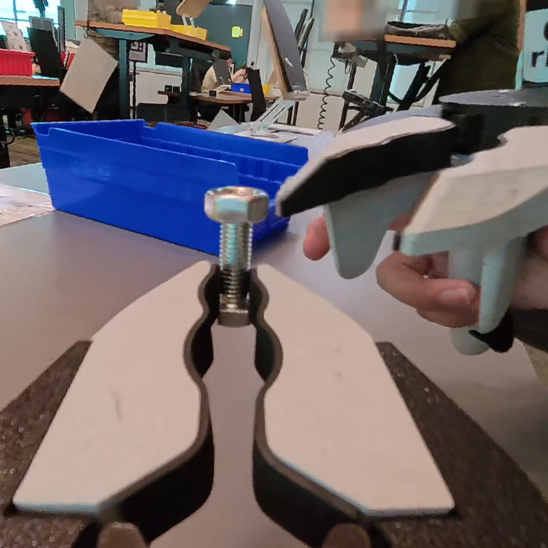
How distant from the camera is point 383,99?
3.079m

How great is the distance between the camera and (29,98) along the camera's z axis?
80.61 inches

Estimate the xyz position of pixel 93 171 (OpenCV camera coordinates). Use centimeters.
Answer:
(-21.5, -11.7, 49.8)

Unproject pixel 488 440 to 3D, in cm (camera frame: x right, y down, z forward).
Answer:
(3.5, 2.8, 7.4)

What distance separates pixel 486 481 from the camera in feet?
0.221

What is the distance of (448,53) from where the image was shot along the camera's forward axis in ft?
9.383

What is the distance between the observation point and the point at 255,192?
127 mm

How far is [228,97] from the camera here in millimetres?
4418

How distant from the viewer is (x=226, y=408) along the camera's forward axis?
10.02 inches

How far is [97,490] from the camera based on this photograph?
0.060 metres

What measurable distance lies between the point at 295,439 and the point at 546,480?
240mm

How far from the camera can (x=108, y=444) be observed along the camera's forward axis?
0.221 ft

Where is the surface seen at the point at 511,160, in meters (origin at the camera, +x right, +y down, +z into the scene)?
(0.063, -0.030, 0.127)
